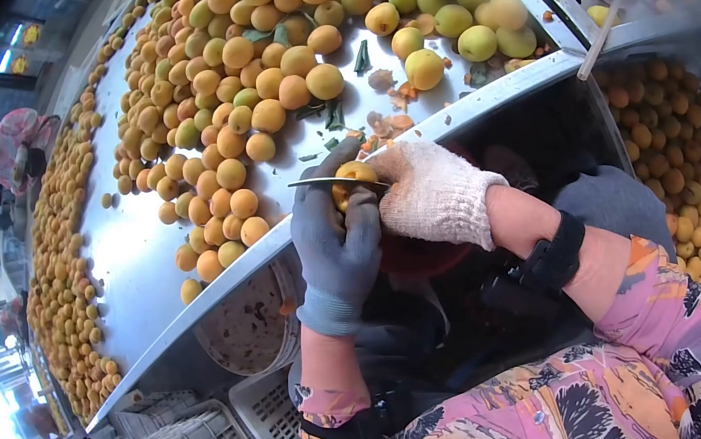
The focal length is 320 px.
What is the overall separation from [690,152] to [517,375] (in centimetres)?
56.7

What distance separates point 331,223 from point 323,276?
0.040 metres

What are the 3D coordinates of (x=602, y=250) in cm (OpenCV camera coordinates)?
(17.0, 1.7, 16.8)

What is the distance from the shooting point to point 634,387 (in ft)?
0.400

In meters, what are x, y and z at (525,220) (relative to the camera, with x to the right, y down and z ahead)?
(0.113, -0.002, 0.187)

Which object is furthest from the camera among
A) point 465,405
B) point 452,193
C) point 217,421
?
point 217,421

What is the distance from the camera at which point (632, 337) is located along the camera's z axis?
0.514 ft

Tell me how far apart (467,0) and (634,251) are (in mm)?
322

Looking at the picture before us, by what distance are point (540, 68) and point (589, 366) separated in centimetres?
27.6

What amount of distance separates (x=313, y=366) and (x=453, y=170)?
20.1 centimetres

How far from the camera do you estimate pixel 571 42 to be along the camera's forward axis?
235mm

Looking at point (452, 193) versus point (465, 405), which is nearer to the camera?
point (452, 193)

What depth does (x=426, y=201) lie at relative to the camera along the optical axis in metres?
0.209

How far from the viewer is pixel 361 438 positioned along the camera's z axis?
0.248 metres

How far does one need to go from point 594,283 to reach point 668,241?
4.64 inches

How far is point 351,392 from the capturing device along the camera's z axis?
0.257 metres

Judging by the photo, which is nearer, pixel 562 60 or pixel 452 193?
pixel 452 193

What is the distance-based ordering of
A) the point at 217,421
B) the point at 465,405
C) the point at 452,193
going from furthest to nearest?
the point at 217,421 → the point at 465,405 → the point at 452,193

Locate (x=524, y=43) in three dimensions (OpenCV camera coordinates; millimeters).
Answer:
(172, -200, 272)

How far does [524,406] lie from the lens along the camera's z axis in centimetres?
18.7

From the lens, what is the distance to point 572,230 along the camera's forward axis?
0.593ft

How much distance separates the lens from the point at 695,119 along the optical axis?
31.0 cm
